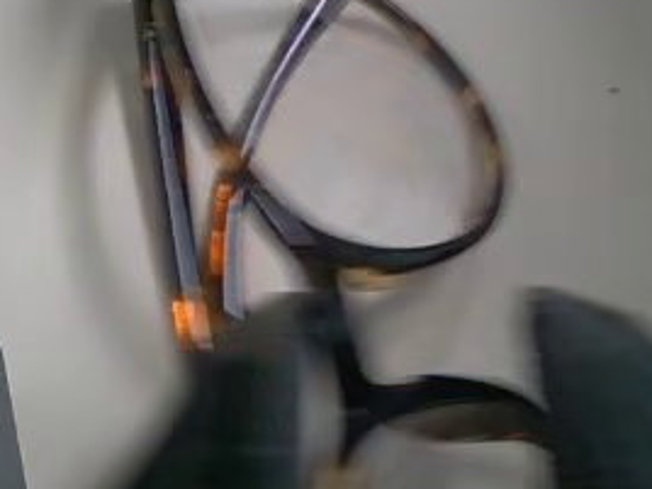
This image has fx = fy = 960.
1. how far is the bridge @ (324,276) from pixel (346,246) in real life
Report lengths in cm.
0.5 cm
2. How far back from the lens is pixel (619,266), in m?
0.125 m
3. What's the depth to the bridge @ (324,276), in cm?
12.4 cm
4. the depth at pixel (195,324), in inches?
4.8 in
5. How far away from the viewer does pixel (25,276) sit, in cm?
12.4 cm
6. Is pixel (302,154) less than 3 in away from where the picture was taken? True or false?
false
